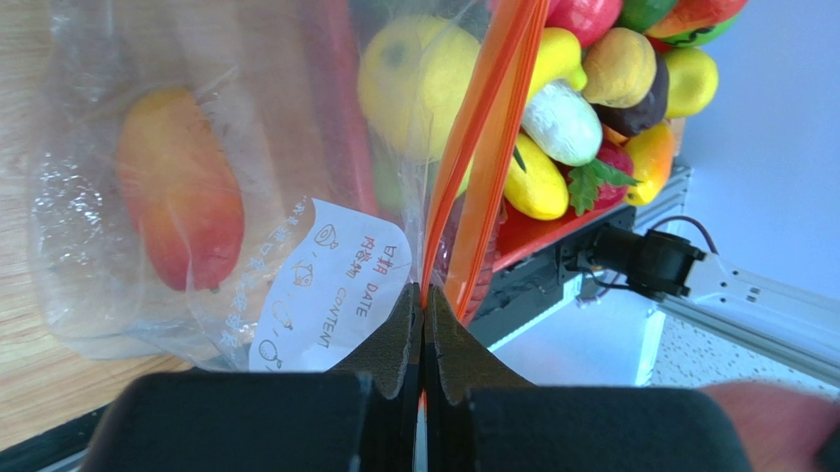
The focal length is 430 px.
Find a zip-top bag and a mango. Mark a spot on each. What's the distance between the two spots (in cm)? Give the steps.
Zip-top bag: at (148, 108), depth ≈ 25.8 cm
Mango: at (178, 216), depth ≈ 27.9 cm
Offset in the image plane ≈ 6.6 cm
Depth offset = 27.9 − 25.8 = 2.1 cm
Distance = √(offset in the image plane² + depth offset²) = √(6.6² + 2.1²) = 6.9 cm
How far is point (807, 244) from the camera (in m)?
0.682
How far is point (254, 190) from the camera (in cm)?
29.4
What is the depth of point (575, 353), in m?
0.735
